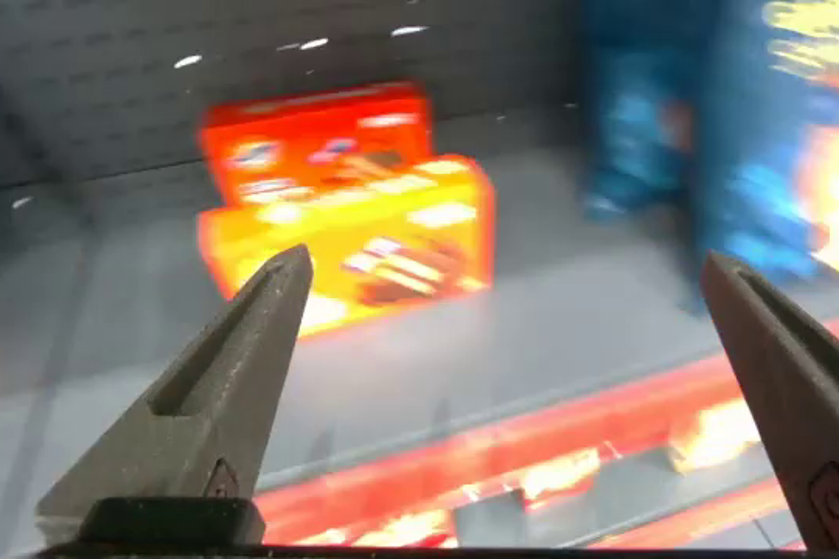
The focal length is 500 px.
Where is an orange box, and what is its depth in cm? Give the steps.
Position in the image: (294, 148)
Endpoints: (207, 159), (429, 129)
Span in pixels = √((429 - 207)² + (159 - 129)²) = 224 px
True span ≈ 18.4 cm
Depth = focal length · true span / span in pixels = 500 · 18.4 / 224 = 41.1 cm
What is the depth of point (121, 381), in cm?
34.7
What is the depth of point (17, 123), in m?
0.38
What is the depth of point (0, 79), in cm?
35.8
